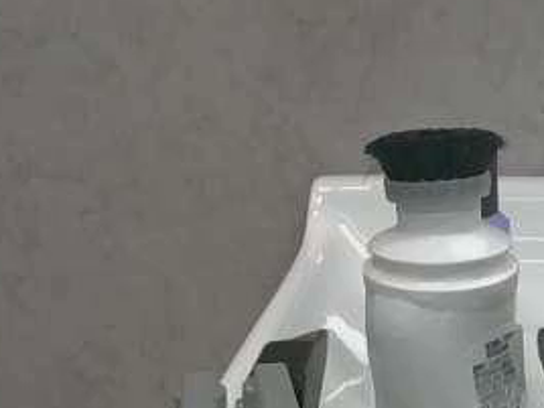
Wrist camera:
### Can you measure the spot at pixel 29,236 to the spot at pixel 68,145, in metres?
0.072 metres.

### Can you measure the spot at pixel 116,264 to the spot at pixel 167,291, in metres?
0.038 metres.

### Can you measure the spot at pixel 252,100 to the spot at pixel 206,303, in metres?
0.143 metres.

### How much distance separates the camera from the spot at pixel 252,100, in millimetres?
510 millimetres.

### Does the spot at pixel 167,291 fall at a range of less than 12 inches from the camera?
No.

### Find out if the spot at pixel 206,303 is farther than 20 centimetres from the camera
Yes.

